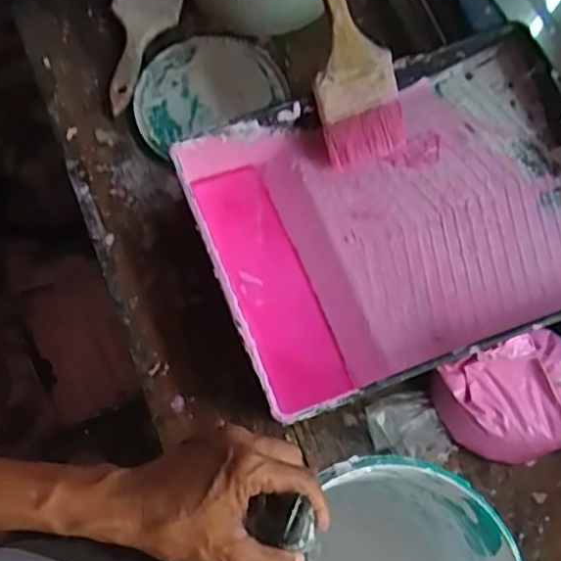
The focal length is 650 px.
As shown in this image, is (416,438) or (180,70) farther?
(180,70)

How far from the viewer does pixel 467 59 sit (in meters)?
0.70

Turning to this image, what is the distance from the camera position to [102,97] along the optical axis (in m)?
0.74

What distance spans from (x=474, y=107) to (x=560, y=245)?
0.16 m

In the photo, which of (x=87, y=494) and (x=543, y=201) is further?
(x=543, y=201)

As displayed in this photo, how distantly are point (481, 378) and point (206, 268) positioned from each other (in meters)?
0.27

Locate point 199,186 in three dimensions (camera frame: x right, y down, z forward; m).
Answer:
(-0.084, -0.094, 0.672)

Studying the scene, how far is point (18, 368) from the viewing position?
144.1cm

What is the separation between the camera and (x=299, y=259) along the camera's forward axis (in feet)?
2.15

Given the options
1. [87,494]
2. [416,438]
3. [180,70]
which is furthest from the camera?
[180,70]

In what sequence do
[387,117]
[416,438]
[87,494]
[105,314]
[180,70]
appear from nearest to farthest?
[87,494] → [416,438] → [387,117] → [180,70] → [105,314]

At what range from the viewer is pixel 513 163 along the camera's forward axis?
0.66m

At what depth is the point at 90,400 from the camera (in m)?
1.47

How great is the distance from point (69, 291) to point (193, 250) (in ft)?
2.97

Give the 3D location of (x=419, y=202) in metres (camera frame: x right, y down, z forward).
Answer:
(0.128, -0.070, 0.644)

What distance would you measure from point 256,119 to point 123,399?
2.752 feet

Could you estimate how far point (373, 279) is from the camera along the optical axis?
622 mm

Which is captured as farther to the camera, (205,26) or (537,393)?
(205,26)

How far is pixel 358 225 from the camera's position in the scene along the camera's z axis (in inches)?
25.14

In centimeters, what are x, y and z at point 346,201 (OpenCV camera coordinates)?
(6.0, -7.3, 64.6)

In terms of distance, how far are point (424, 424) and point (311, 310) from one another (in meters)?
0.15

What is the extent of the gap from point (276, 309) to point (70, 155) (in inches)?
11.44

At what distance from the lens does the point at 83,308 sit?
57.68 inches
